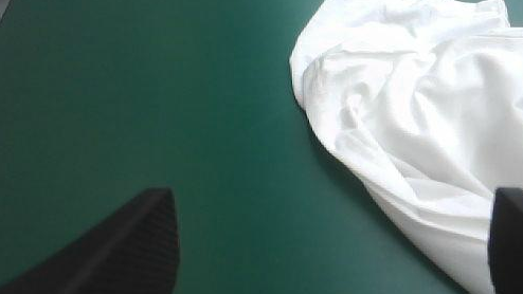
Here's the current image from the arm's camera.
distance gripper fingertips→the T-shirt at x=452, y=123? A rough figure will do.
About 32 cm from the T-shirt at x=452, y=123.

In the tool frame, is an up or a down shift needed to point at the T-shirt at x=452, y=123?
Move down.

